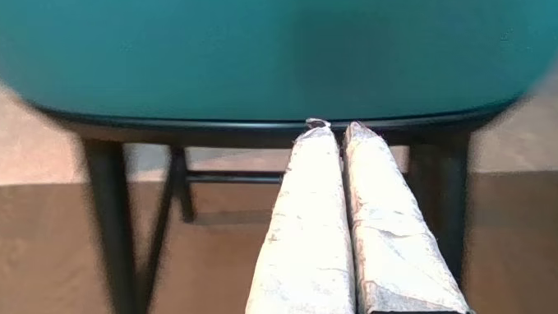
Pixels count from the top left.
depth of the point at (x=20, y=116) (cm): 123
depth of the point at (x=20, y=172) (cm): 109
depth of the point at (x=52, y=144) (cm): 115
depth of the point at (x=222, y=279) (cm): 88
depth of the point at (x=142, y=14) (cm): 24
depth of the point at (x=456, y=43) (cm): 25
